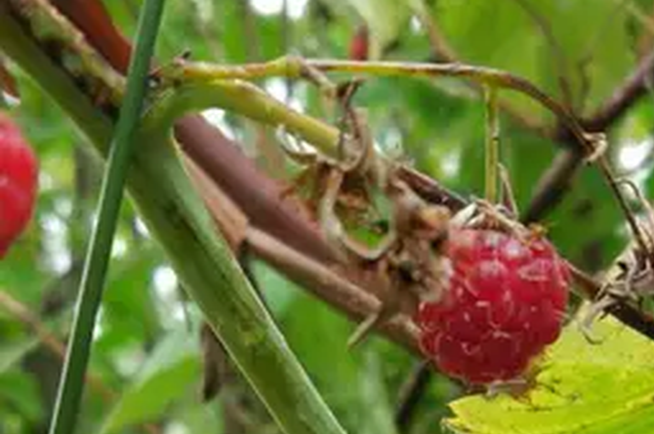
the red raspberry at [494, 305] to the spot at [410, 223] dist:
1.8 centimetres
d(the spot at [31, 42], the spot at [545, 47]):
23.6 centimetres
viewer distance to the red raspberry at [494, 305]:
26.3 centimetres
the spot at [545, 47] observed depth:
50.8 centimetres
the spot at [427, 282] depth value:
25.0 centimetres
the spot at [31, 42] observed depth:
28.5 centimetres
